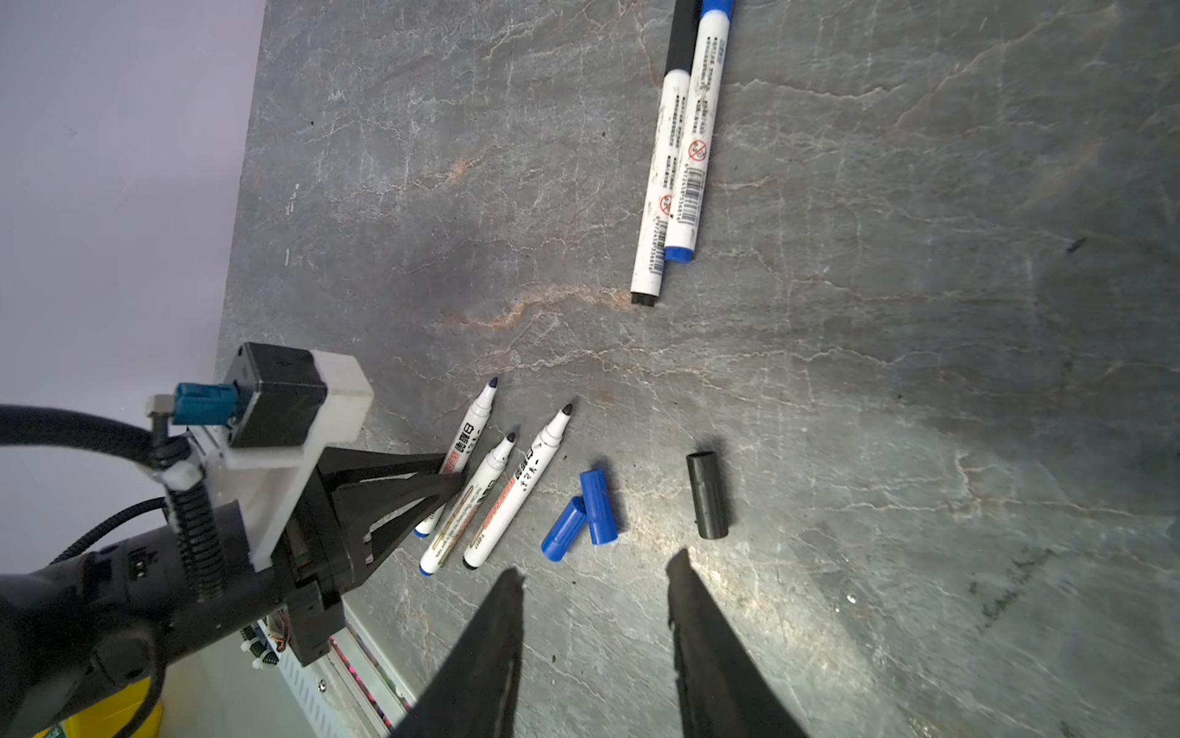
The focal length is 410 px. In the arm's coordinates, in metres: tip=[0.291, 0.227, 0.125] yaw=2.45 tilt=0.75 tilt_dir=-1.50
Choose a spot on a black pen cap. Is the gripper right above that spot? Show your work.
Black pen cap: pixel (707, 495)
Spot straight below the gripper: (719, 487)
Gap right in the picture ≈ -0.005 m
Gap up in the picture ≈ -0.004 m
Picture right, in the arm's axes = (cos(yaw), sin(yaw)) = (cos(2.45), sin(2.45)) = (-0.770, 0.638)
Picture up, in the arm's axes = (-sin(yaw), cos(yaw)) = (-0.638, -0.770)
Move = gap right × picture right + gap up × picture up = -0.005 × (-0.770, 0.638) + (-0.004) × (-0.638, -0.770) = (0.006, 0.000) m
New position = tip + move = (0.291, 0.227) + (0.006, 0.000) = (0.297, 0.227) m
Length of the move = √(0.006² + 0.000²) = 0.006 m
Lined up (within 0.02 m)? 0.006 < 0.02, so yes
